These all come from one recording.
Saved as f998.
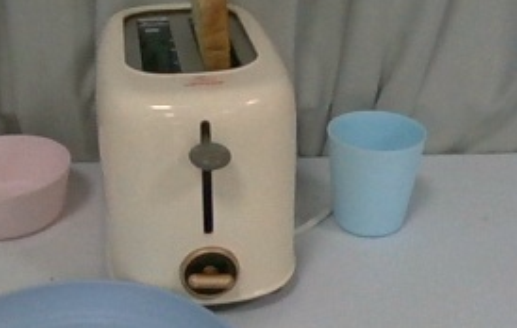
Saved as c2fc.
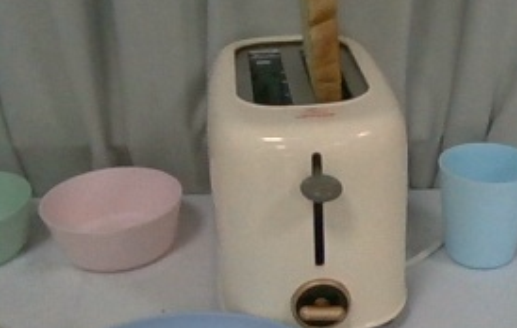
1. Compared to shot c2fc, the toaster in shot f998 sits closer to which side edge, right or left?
left
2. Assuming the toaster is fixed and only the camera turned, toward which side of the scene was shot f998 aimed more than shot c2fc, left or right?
right
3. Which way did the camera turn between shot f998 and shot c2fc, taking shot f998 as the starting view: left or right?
left
